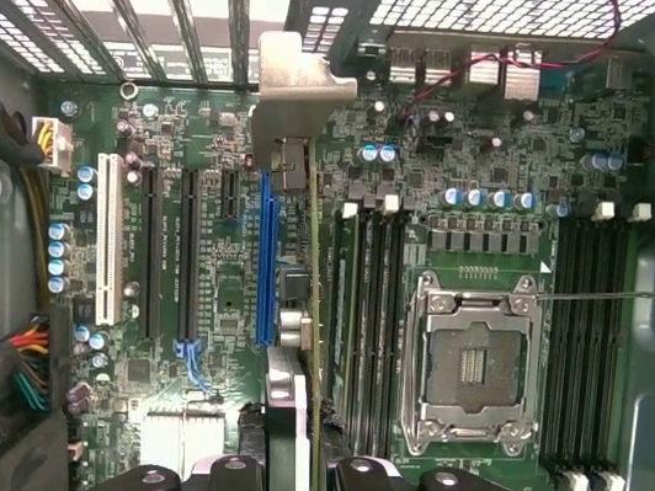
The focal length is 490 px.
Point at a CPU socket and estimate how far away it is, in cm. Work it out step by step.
Position in the image: (472, 351)
Edge pixels: (467, 441), (474, 291)
Apparent span = sqrt((474 - 467)^2 + (441 - 291)^2) = 150 px
Physical span ≈ 8.4 cm
Depth = focal length * physical span / apparent span = 490 * 8.4 / 150 = 27.4 cm
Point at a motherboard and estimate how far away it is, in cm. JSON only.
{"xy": [464, 204], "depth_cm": 26.1}
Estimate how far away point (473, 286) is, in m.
0.266
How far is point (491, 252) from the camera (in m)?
0.265
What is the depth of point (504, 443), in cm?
27.2
